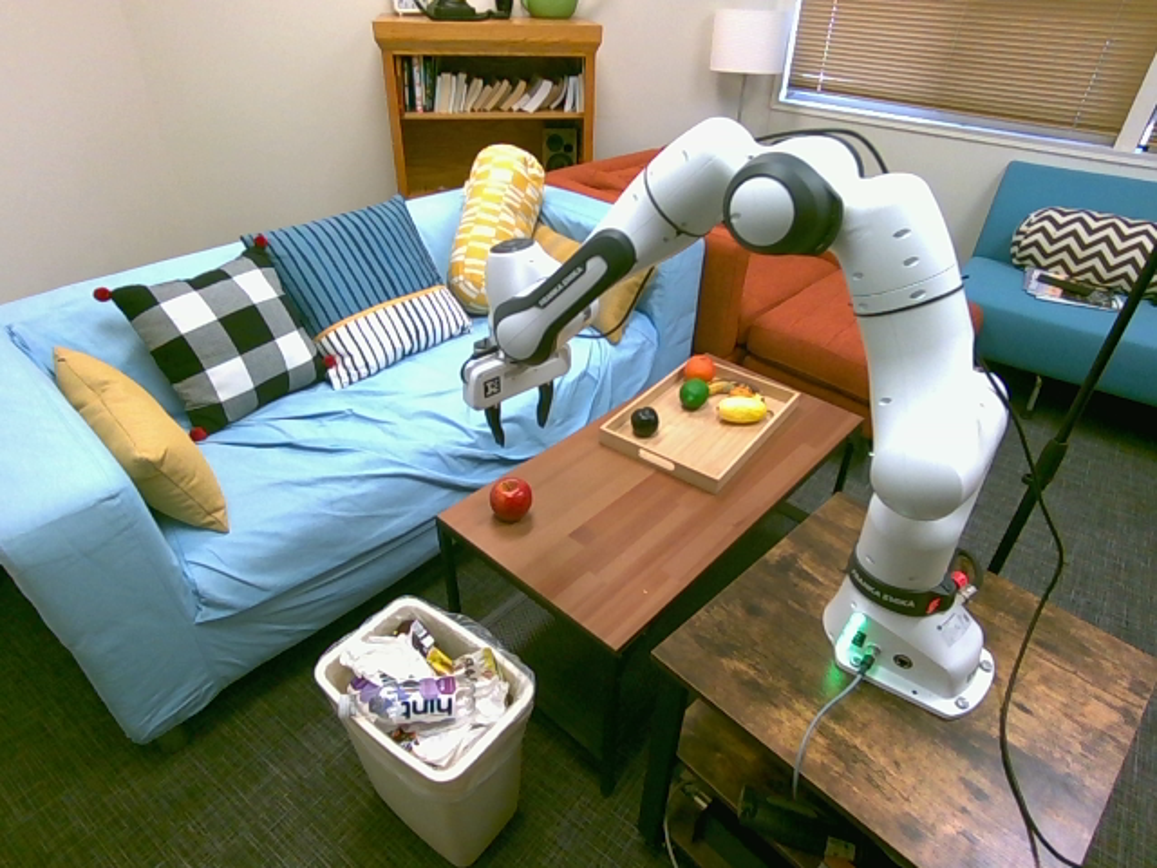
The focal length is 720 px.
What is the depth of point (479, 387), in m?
1.137
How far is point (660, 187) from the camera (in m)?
0.838
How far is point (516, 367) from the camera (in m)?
1.170
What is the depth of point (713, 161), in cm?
79.7
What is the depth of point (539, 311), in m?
0.955
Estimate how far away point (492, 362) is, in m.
1.136
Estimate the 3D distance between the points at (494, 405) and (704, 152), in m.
0.545
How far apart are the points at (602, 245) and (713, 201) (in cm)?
14.0
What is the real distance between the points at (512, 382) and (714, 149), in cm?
51.6
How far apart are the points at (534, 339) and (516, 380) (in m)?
0.213
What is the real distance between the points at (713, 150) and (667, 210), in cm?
8.3
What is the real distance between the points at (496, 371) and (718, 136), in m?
0.505
